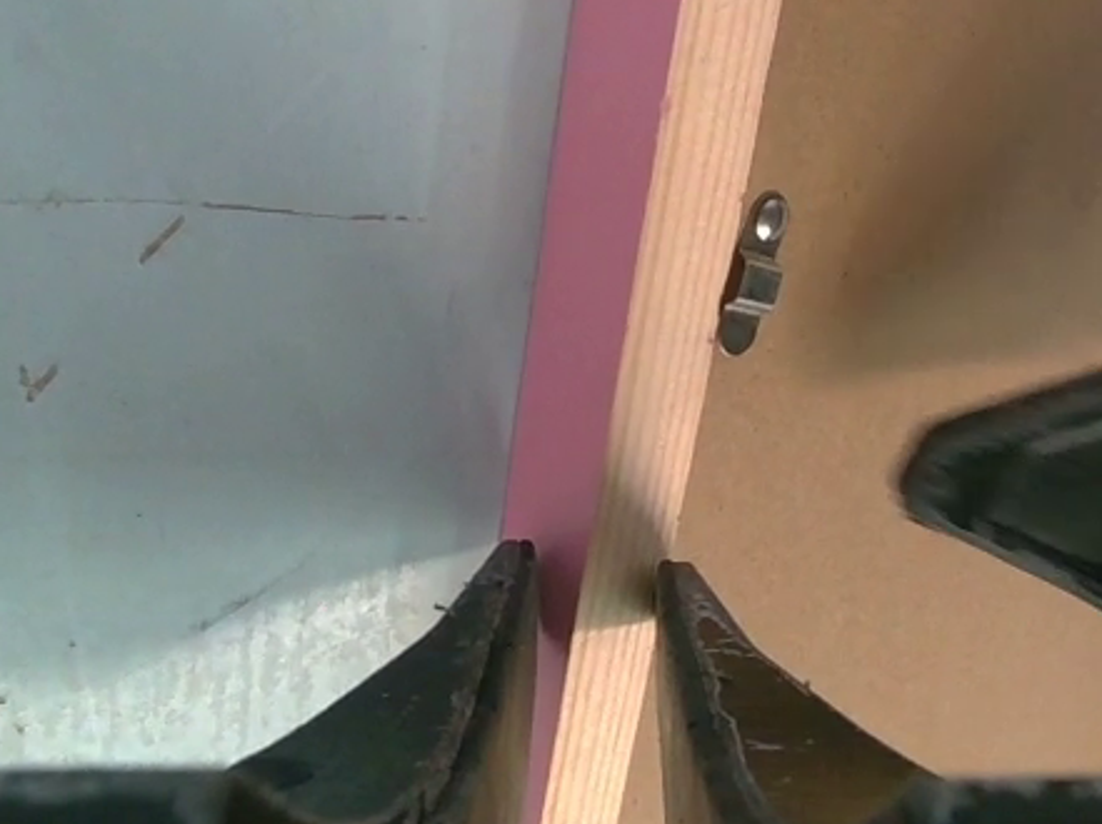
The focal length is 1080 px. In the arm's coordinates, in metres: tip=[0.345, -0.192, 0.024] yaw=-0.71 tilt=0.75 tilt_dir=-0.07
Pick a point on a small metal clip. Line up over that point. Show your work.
Small metal clip: pixel (758, 275)
Spot straight below the gripper: (601, 583)
Offset right in the picture ≈ 0.037 m
Offset up in the picture ≈ 0.035 m
Picture right, in the arm's axes = (cos(yaw), sin(yaw)) = (cos(-0.71), sin(-0.71)) = (0.758, -0.652)
Picture up, in the arm's axes = (-sin(yaw), cos(yaw)) = (0.652, 0.758)
Move = offset right · picture right + offset up · picture up = 0.037 · (0.758, -0.652) + 0.035 · (0.652, 0.758) = (0.051, 0.002) m
Target = tip + move = (0.345, -0.192) + (0.051, 0.002) = (0.396, -0.190) m
Distance to move = √(0.051² + 0.002²) = 0.051 m
Already lined up (within 0.02 m)? 0.051 ≥ 0.02, so no
